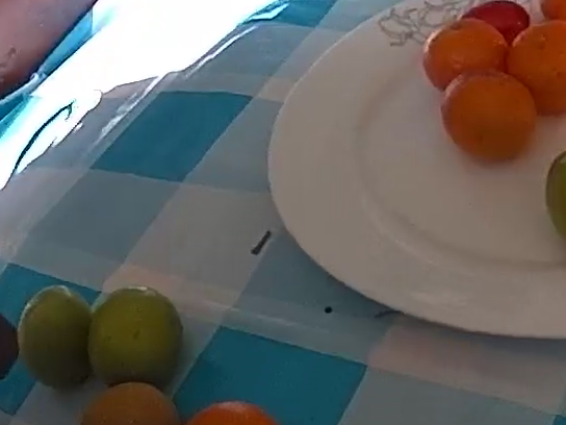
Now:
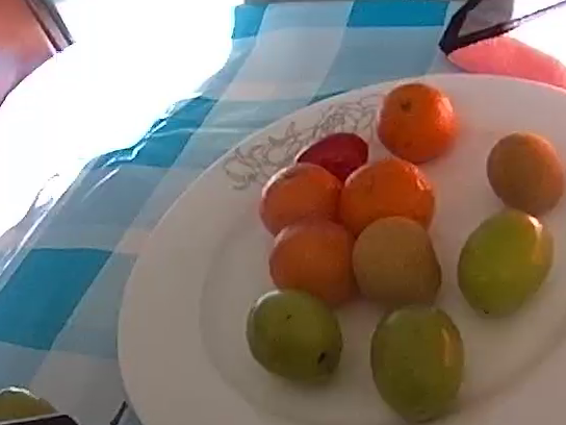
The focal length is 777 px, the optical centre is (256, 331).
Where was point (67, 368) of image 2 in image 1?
[201, 200]
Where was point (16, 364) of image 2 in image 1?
[142, 194]
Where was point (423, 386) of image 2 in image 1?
out of view
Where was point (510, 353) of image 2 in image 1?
out of view
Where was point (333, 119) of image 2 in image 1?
out of view
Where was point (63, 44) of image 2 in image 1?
out of view
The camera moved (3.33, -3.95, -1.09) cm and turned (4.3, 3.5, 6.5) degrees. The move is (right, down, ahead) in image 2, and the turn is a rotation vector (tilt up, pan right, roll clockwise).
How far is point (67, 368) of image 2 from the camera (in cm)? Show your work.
Match in image 1: (201, 200)
Lens distortion: small
Without the rotation = (201, 200) rotated by (-4.3, -3.5, -6.5) degrees = (143, 268)
Disparity in y = 268 − 368 = -100 px
Pixels from centre = 268 − 331 = -63 px
Depth = (focal length × move down − pixels from centre × move ahead) / disparity = (777 × (-3.95) − (-63) × (-1.09)) / (-100) = (-3069.15 − 68.67) / (-100) = -3137.82 / (-100) = 31.4 cm
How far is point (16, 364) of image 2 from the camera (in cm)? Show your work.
Match in image 1: (142, 194)
Lens distortion: too large to triangulate
Depth ≈ 32.1 cm
